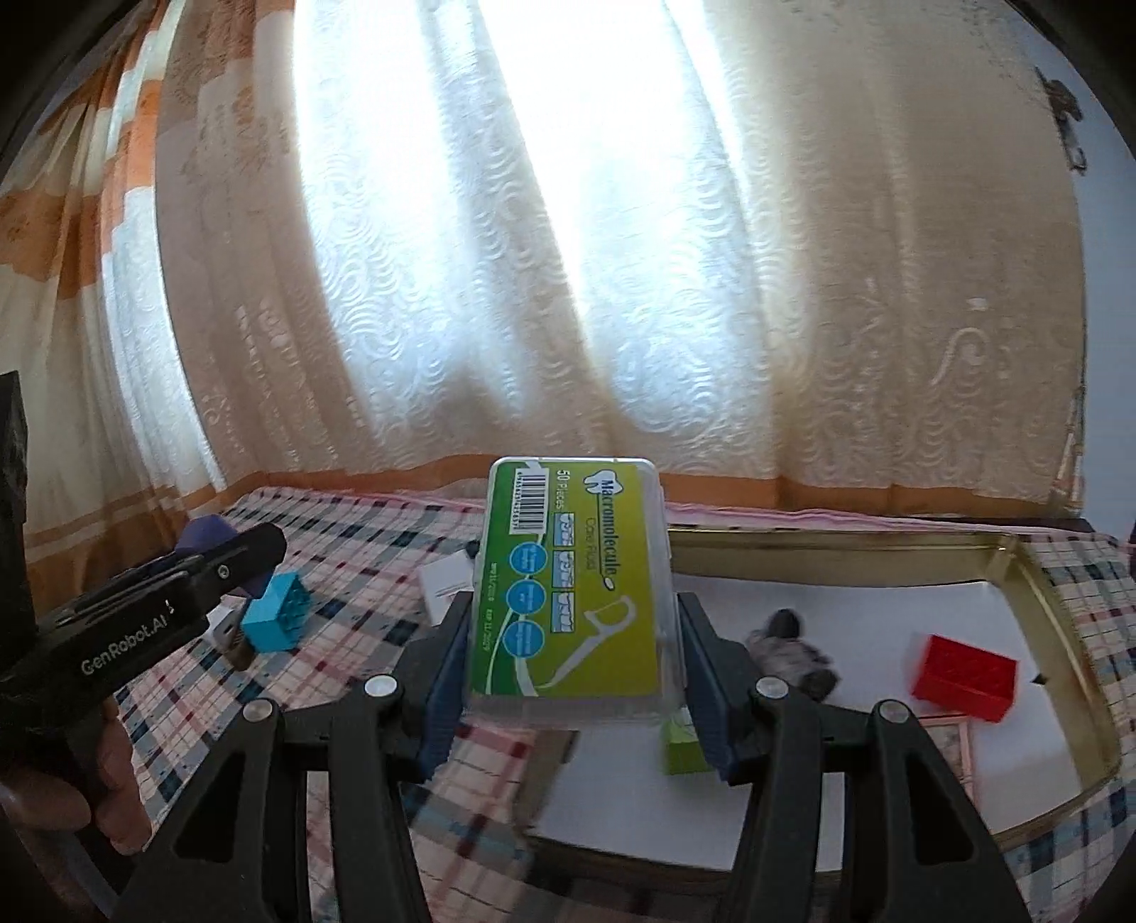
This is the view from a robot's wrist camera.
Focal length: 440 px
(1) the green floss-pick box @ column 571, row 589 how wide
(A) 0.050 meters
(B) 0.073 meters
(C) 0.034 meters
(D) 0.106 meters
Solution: (A)
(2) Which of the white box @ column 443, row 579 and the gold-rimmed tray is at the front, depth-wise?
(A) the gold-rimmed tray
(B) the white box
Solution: (A)
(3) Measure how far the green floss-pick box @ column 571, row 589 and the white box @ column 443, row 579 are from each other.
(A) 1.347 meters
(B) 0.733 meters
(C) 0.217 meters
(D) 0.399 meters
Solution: (C)
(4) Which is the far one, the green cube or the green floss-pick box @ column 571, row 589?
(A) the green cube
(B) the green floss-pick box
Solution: (A)
